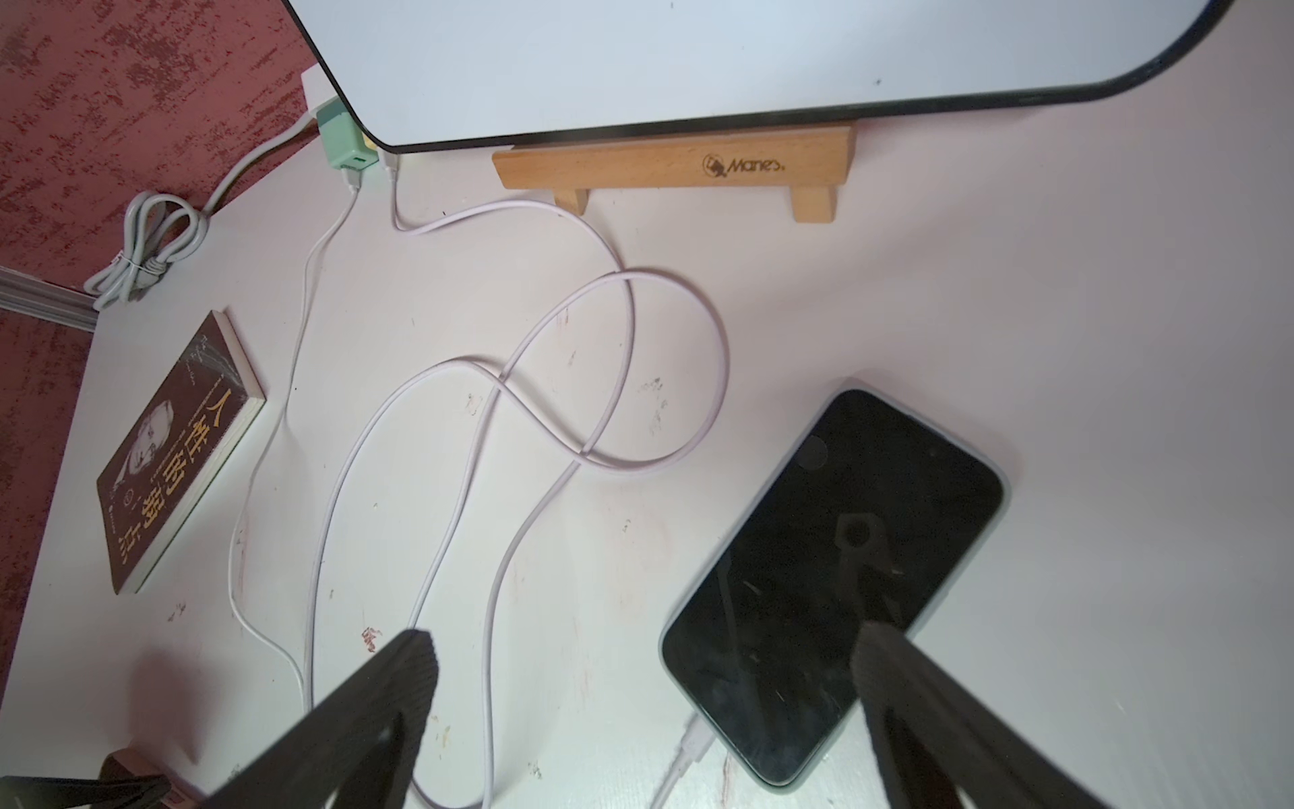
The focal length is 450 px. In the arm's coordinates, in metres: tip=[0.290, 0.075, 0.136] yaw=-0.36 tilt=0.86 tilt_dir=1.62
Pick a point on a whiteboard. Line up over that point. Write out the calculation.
Whiteboard: pixel (474, 71)
Where the gripper would land: (754, 603)
Gap right in the picture ≈ -0.120 m
Gap up in the picture ≈ 0.256 m
Picture right, in the arm's axes = (cos(yaw), sin(yaw)) = (cos(-0.36), sin(-0.36)) = (0.936, -0.352)
Picture up, in the arm's axes = (-sin(yaw), cos(yaw)) = (0.352, 0.936)
Move = gap right × picture right + gap up × picture up = -0.120 × (0.936, -0.352) + 0.256 × (0.352, 0.936) = (-0.022, 0.282) m
New position = tip + move = (0.290, 0.075) + (-0.022, 0.282) = (0.268, 0.357) m
Length of the move = √((-0.022)² + 0.282²) = 0.283 m
Already lined up (within 0.02 m)? 0.283 ≥ 0.02, so no
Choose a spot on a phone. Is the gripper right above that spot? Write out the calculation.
Phone: pixel (878, 503)
Where the gripper would land: (754, 603)
Gap right in the picture ≈ 0.054 m
Gap up in the picture ≈ 0.038 m
Picture right, in the arm's axes = (cos(yaw), sin(yaw)) = (cos(-0.36), sin(-0.36)) = (0.936, -0.352)
Picture up, in the arm's axes = (-sin(yaw), cos(yaw)) = (0.352, 0.936)
Move = gap right × picture right + gap up × picture up = 0.054 × (0.936, -0.352) + 0.038 × (0.352, 0.936) = (0.064, 0.017) m
New position = tip + move = (0.290, 0.075) + (0.064, 0.017) = (0.354, 0.092) m
Length of the move = √(0.064² + 0.017²) = 0.066 m
Lined up (within 0.02 m)? 0.066 ≥ 0.02, so no
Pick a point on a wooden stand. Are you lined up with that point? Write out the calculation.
Wooden stand: pixel (802, 158)
Where the gripper would land: (754, 603)
Gap right in the picture ≈ 0.041 m
Gap up in the picture ≈ 0.166 m
Picture right, in the arm's axes = (cos(yaw), sin(yaw)) = (cos(-0.36), sin(-0.36)) = (0.936, -0.352)
Picture up, in the arm's axes = (-sin(yaw), cos(yaw)) = (0.352, 0.936)
Move = gap right × picture right + gap up × picture up = 0.041 × (0.936, -0.352) + 0.166 × (0.352, 0.936) = (0.097, 0.141) m
New position = tip + move = (0.290, 0.075) + (0.097, 0.141) = (0.387, 0.216) m
Length of the move = √(0.097² + 0.141²) = 0.171 m
Lined up (within 0.02 m)? 0.171 ≥ 0.02, so no
